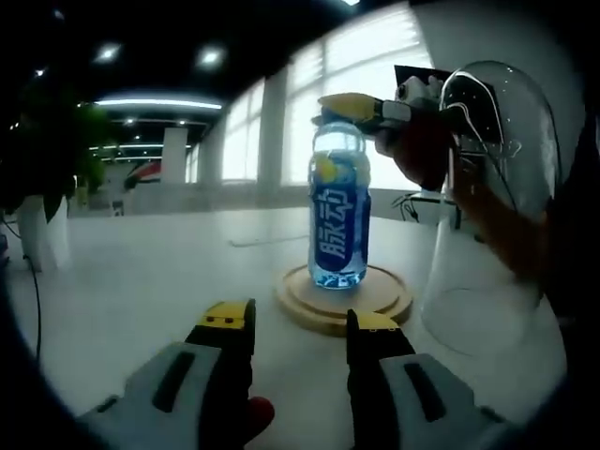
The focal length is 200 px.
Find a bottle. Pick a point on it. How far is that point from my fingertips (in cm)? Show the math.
Where the fingertips would meet: at (301, 296), depth ~ 12.4 cm
Bottle: at (338, 168), depth ~ 18.9 cm
Forward = object depth - fingertip depth = 18.9 - 12.4 = 6.5 cm
Right of the fingertips ~ 3.5 cm
Down from the fingertips ~ -10.1 cm
Straight-line distance = sqrt(forward**2 + right**2 + down**2) = sqrt(6.5**2 + 3.5**2 + (-10.1)**2) = 12.5 cm
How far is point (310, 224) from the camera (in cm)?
22.4
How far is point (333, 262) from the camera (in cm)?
20.6
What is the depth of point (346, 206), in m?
0.194
